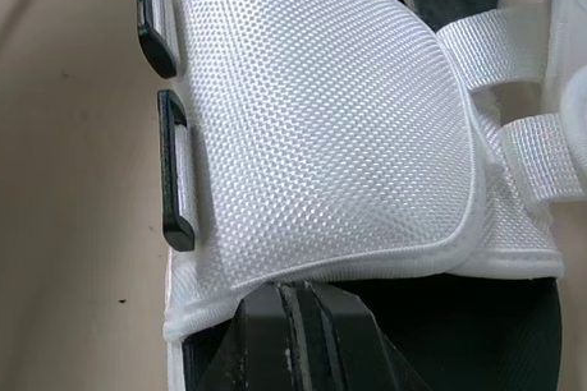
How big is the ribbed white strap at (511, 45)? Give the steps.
Actual size ≈ 2.5 cm
Opposite edges: (452, 54), (547, 41)
Apparent size = √((547 - 452)² + (54 - 41)²) = 96 px
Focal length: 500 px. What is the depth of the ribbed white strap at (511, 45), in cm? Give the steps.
Distance from the camera = focal length × actual size / apparent size = 500 × 2.5 / 96 = 13.0 cm
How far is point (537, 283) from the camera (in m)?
0.131
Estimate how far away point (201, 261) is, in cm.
10.0
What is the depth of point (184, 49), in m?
0.121
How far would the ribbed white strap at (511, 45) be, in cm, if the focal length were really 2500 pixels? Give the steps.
Distance from the camera = focal length × actual size / apparent size = 2500 × 2.5 / 96 = 65.1 cm
